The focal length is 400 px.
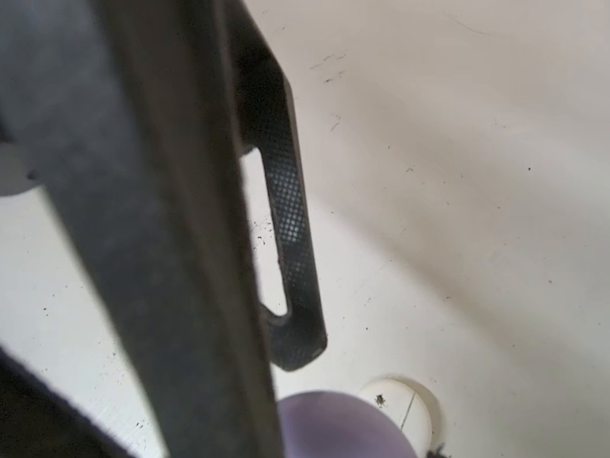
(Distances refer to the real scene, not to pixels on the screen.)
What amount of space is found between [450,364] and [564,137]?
0.665 ft

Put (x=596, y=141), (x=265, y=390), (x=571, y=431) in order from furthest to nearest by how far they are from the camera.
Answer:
(x=596, y=141) > (x=571, y=431) > (x=265, y=390)

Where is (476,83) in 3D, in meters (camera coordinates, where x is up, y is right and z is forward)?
(0.122, 0.156, 0.363)

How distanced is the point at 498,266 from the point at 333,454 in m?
0.239

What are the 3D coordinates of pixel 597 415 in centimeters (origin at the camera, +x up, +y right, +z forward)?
(-10.4, 17.4, 22.3)

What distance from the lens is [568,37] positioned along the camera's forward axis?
372 mm

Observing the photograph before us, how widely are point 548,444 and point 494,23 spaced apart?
1.174 feet

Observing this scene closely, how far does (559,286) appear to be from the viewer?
0.862 feet

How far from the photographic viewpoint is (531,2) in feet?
1.324

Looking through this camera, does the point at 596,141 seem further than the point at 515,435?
Yes

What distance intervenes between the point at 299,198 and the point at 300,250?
0.044 ft

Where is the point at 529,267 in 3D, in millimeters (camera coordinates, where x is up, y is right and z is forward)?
(-26, 159, 273)

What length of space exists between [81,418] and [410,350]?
0.237 m

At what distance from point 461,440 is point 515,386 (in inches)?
1.85

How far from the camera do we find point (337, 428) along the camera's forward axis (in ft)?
0.275

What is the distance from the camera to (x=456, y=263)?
0.283 m

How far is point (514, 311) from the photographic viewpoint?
0.854 ft

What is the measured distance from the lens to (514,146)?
0.324m

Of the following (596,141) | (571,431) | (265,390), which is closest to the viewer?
(265,390)

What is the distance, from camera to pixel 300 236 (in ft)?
0.355

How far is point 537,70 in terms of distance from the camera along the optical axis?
0.359 meters

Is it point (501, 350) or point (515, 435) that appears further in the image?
point (501, 350)
